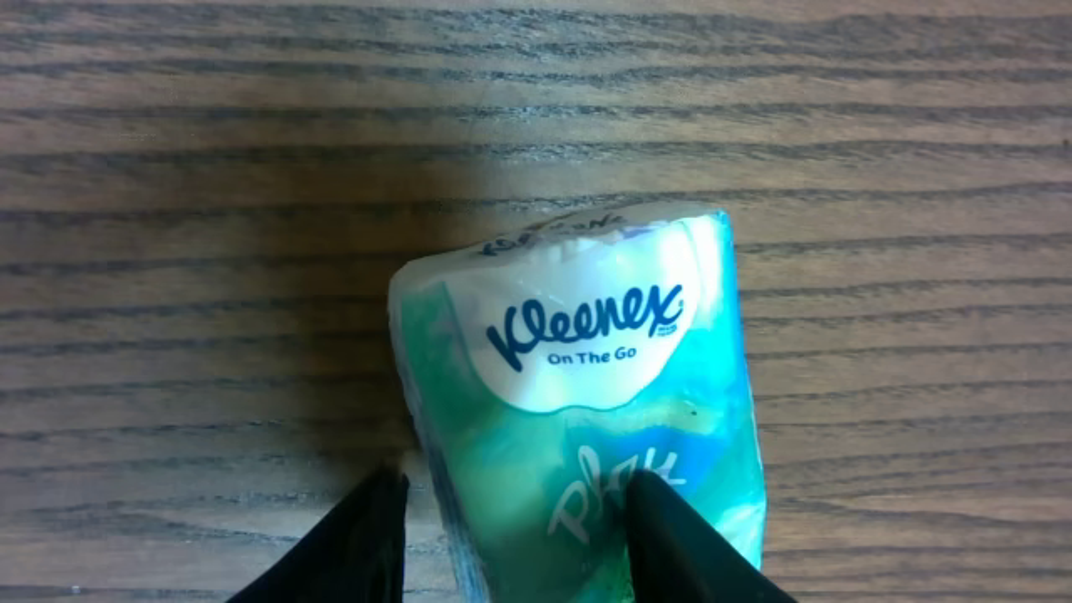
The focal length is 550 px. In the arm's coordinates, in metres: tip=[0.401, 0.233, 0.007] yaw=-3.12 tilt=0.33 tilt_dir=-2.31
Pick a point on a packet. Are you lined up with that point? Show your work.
Packet: at (566, 337)
Going straight down, the gripper lands at: (530, 498)
Offset right in the picture ~ 0.002 m
Offset up in the picture ~ 0.033 m
Picture right, in the arm's axes = (cos(yaw), sin(yaw)) = (cos(-3.12), sin(-3.12)) = (-1.000, -0.022)
Picture up, in the arm's axes = (-sin(yaw), cos(yaw)) = (0.022, -1.000)
Move = offset right * picture right + offset up * picture up = 0.002 * (-1.000, -0.022) + 0.033 * (0.022, -1.000) = (-0.001, -0.033) m
New position = tip + move = (0.401, 0.233) + (-0.001, -0.033) = (0.400, 0.200) m
Length of the move = sqrt((-0.001)**2 + (-0.033)**2) = 0.033 m
Lined up (within 0.02 m)? 0.033 >= 0.02, so no
